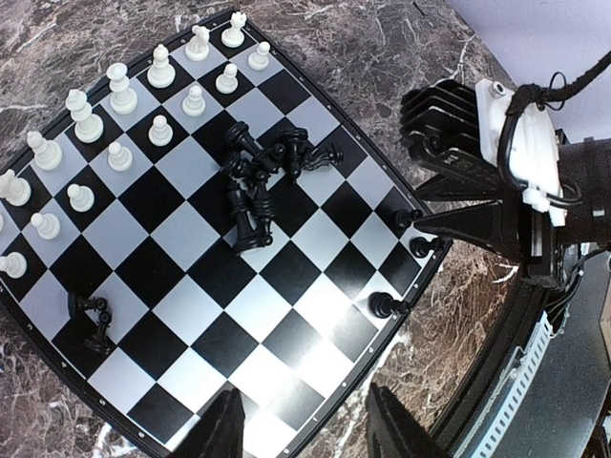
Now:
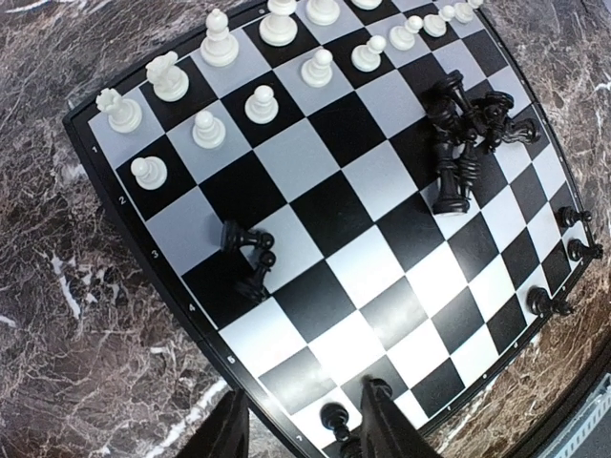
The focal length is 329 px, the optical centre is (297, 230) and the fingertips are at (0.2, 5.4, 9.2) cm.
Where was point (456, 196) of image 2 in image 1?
[252, 234]
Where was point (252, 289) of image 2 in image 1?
[96, 344]
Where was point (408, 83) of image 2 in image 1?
[201, 145]
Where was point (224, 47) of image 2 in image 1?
[49, 154]
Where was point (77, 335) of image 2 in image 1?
out of view
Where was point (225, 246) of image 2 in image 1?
[70, 313]
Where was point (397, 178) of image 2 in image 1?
[199, 231]
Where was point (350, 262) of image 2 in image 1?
[173, 309]
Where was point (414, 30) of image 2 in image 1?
[196, 97]
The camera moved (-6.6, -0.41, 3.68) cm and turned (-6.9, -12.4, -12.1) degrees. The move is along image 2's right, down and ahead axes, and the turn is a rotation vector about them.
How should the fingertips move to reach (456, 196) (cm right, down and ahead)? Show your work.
Match in image 1: (252, 234)
Lens distortion: too large to triangulate
Estimated depth ≈ 15.6 cm
Right of the camera ≈ 8.3 cm
Down from the camera ≈ -1.8 cm
Offset = (right, down, depth) − fingertips = (8.3, -1.8, 15.6) − (0.2, 5.4, 9.2) = (8.1, -7.2, 6.4) cm
Would the fingertips close on that exact spot? no
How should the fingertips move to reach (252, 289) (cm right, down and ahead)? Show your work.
Match in image 1: (96, 344)
Lens distortion: too large to triangulate
Estimated depth ≈ 14.2 cm
Right of the camera = (x − centre x) × depth / focal length = (252 − 297) × 14.2 / 329 = -1.9 cm
Down from the camera = (y − centre y) × depth / focal length = (289 − 230) × 14.2 / 329 = 2.5 cm
Offset = (right, down, depth) − fingertips = (-1.9, 2.5, 14.2) − (0.2, 5.4, 9.2) = (-2.1, -2.9, 5.0) cm
Would the fingertips close on that exact spot? no
